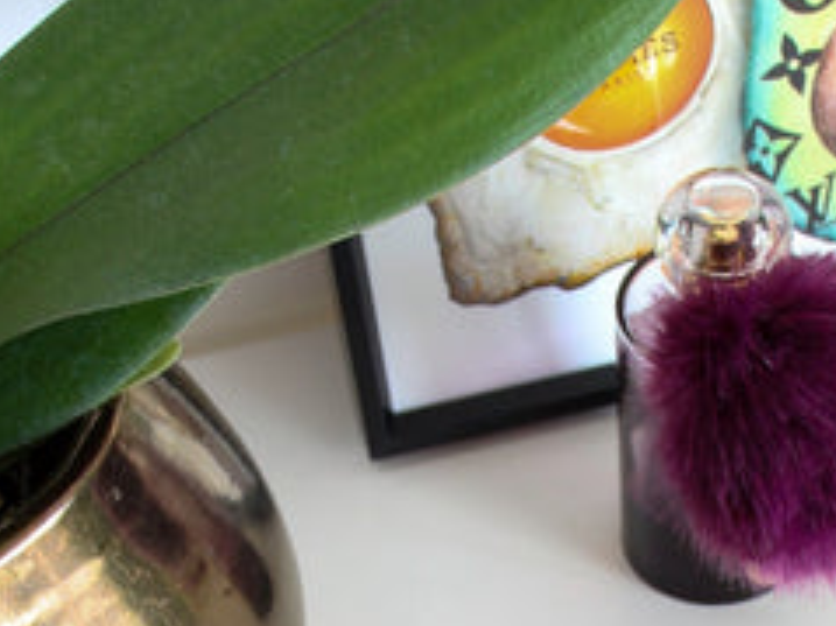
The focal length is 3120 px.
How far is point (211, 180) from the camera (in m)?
0.644
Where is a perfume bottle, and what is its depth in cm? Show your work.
Position in the image: (680, 260)
Edges: (655, 585), (708, 169)
Size in the image = sqrt((708 - 655)^2 + (585 - 169)^2) = 419 px
True size: about 10.7 cm
Depth = focal length * true size / size in the image = 3120 * 10.7 / 419 = 79.7 cm
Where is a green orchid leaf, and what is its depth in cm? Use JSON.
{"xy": [313, 50], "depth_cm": 66.0}
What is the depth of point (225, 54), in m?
0.662
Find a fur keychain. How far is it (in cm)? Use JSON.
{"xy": [806, 410], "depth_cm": 76.4}
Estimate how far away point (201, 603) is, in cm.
70.8
